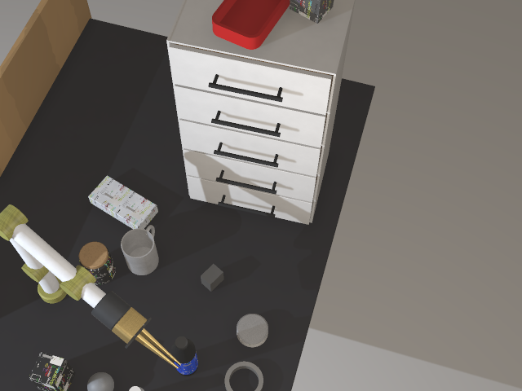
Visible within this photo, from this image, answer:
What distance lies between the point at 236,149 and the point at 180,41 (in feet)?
1.224

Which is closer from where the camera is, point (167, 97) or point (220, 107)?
point (220, 107)

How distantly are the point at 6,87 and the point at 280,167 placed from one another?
841 millimetres

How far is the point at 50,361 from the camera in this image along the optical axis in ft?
5.772

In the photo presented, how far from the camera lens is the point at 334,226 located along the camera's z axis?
6.877ft

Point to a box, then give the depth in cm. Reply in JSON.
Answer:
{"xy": [123, 204], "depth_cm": 207.7}

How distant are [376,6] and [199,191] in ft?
6.889

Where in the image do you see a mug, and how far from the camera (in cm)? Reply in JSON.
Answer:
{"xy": [139, 247], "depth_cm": 204.7}

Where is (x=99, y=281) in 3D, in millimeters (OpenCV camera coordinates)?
(-441, 236, 1969)

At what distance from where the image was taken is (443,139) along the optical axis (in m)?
3.345

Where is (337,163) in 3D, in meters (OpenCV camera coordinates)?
(0.234, -0.099, 2.205)

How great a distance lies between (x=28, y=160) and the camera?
7.196 feet

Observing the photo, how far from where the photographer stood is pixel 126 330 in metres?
1.665

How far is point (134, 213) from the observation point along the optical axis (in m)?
2.062

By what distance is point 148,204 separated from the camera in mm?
2077

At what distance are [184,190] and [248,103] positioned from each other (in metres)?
0.563

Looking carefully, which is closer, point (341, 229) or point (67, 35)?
point (67, 35)

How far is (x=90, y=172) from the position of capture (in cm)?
217.6

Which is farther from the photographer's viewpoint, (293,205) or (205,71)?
(293,205)
